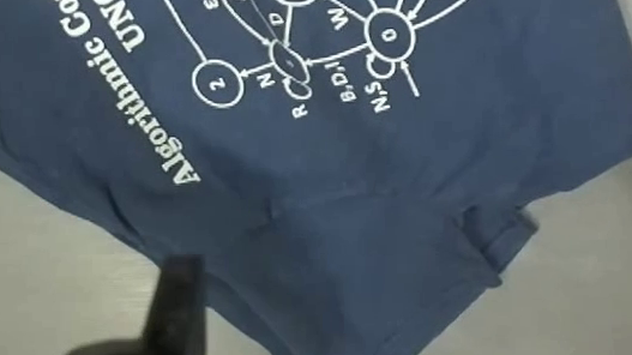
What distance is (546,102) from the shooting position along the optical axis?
1.495 feet

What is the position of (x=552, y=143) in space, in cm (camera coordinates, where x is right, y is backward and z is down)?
(12.1, -46.0, -1.8)

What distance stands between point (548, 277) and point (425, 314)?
0.075m

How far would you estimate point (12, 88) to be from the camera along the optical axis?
482 millimetres

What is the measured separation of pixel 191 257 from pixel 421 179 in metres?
0.314

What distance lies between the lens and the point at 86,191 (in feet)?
1.657

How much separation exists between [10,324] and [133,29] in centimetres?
22.4

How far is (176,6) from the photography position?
46.7 centimetres

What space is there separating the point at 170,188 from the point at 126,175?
27 mm

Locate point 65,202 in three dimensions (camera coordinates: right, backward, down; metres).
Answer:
(-0.147, -0.509, 0.014)

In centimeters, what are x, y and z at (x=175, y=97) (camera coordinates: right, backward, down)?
(-7.9, -48.6, -4.5)

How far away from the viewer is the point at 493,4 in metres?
0.446

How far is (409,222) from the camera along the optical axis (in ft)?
1.617

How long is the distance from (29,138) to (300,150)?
155 mm

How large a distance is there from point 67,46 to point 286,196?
146 mm

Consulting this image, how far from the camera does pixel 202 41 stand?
475 mm

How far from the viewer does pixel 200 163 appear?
494mm

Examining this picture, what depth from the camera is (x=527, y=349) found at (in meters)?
0.546
